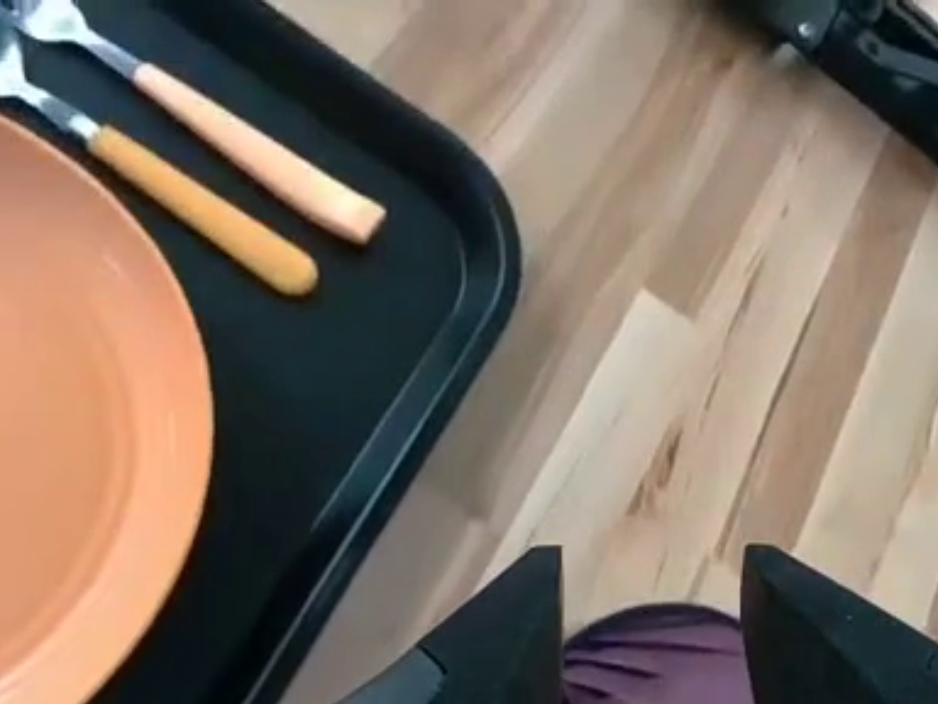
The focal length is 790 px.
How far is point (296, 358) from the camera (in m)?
0.324
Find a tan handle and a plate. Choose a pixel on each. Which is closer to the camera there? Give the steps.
Tan handle: at (321, 196), depth ≈ 32.9 cm
Plate: at (10, 414), depth ≈ 27.7 cm
Compare the depths: 27.7 < 32.9
Closer: plate
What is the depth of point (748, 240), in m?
0.429
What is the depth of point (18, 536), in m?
0.270
